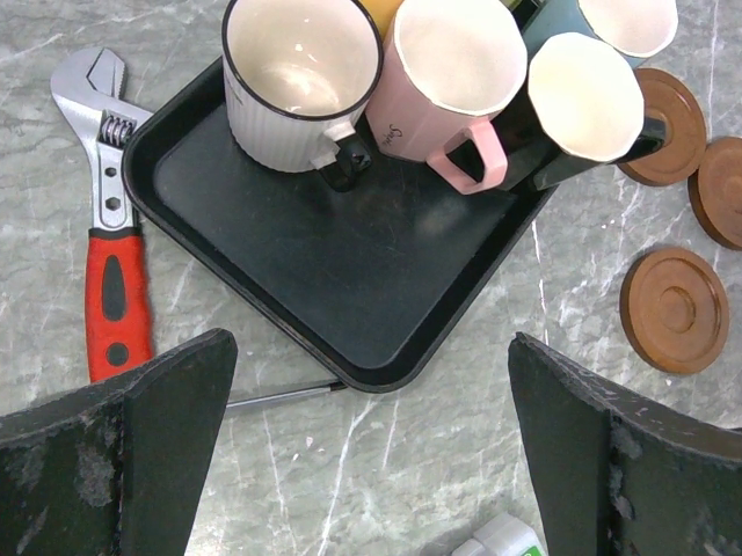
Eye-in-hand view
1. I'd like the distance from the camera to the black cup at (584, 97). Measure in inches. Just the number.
12.1
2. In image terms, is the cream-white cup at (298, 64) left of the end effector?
Yes
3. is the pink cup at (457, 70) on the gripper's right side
Yes
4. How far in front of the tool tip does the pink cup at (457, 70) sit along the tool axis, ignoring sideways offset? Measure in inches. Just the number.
8.1
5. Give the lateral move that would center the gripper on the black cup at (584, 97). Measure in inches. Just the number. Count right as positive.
4.9
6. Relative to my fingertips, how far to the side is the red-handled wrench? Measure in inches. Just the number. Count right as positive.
-6.5
